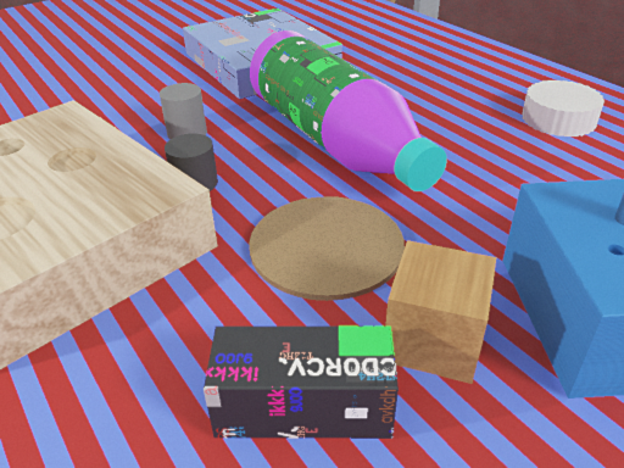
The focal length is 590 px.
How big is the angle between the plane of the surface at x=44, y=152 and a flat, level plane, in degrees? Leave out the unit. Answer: 1
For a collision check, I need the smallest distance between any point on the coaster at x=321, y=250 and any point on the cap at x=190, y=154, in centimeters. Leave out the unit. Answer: 5
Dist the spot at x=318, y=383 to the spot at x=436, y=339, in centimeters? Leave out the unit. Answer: 6
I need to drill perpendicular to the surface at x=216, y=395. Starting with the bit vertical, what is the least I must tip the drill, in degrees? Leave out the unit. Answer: 89
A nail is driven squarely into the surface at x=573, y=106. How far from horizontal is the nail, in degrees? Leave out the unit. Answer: 88
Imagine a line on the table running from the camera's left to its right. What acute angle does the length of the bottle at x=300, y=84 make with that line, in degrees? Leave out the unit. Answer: 59
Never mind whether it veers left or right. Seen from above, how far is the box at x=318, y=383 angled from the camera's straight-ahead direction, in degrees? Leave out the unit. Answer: 88
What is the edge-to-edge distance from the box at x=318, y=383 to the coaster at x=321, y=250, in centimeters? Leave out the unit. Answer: 5
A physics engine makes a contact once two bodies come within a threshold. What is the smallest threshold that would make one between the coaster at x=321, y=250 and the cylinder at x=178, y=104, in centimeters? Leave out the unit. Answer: 11
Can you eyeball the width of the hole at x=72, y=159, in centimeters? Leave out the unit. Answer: 3
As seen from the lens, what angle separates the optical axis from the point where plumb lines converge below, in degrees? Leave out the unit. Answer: 51
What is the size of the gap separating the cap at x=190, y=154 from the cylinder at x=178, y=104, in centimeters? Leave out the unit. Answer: 4
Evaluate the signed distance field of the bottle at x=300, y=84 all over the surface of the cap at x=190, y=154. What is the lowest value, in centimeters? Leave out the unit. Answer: 7
